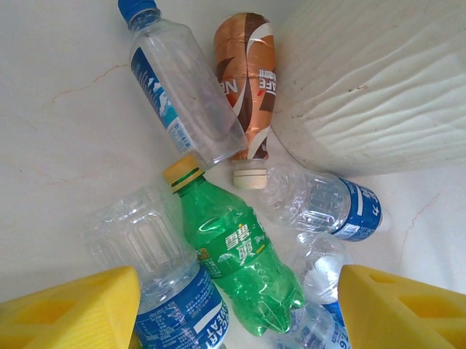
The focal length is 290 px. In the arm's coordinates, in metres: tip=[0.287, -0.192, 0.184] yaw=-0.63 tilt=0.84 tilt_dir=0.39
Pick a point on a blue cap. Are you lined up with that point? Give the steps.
Blue cap: at (132, 10)
Spot straight below the gripper: (152, 262)
Gap right in the picture ≈ -0.025 m
Gap up in the picture ≈ 0.200 m
Picture right, in the arm's axes = (cos(yaw), sin(yaw)) = (cos(-0.63), sin(-0.63)) = (0.808, -0.589)
Picture up, in the arm's axes = (-sin(yaw), cos(yaw)) = (0.589, 0.808)
Move = gap right × picture right + gap up × picture up = -0.025 × (0.808, -0.589) + 0.200 × (0.589, 0.808) = (0.098, 0.176) m
New position = tip + move = (0.287, -0.192) + (0.098, 0.176) = (0.385, -0.016) m
Length of the move = √(0.098² + 0.176²) = 0.201 m
Lined up (within 0.02 m)? 0.201 ≥ 0.02, so no
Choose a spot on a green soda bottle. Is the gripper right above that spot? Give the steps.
Green soda bottle: at (227, 235)
Spot straight below the gripper: (152, 262)
Gap right in the picture ≈ 0.056 m
Gap up in the picture ≈ 0.018 m
Picture right, in the arm's axes = (cos(yaw), sin(yaw)) = (cos(-0.63), sin(-0.63)) = (0.808, -0.589)
Picture up, in the arm's axes = (-sin(yaw), cos(yaw)) = (0.589, 0.808)
Move = gap right × picture right + gap up × picture up = 0.056 × (0.808, -0.589) + 0.018 × (0.589, 0.808) = (0.056, -0.018) m
New position = tip + move = (0.287, -0.192) + (0.056, -0.018) = (0.343, -0.210) m
Length of the move = √(0.056² + (-0.018)²) = 0.059 m
Lined up (within 0.02 m)? 0.059 ≥ 0.02, so no
